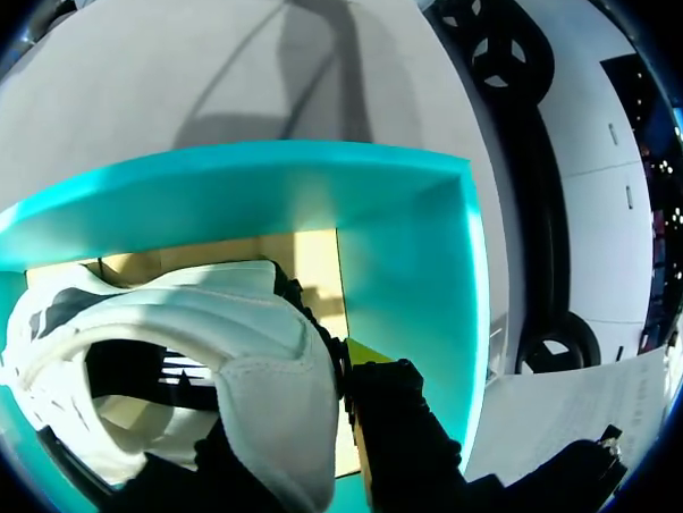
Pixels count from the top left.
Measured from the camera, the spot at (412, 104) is 25.0 cm away.
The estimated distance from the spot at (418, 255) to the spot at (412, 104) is 24.4 cm.
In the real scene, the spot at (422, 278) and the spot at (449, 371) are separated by 4.6 cm, point to point.
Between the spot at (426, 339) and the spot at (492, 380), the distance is 32.4 cm.
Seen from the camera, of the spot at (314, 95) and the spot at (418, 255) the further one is the spot at (314, 95).
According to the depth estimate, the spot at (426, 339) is 10.7 cm from the camera.
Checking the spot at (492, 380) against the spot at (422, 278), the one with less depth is the spot at (422, 278).
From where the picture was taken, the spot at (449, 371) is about 9.1 cm away.
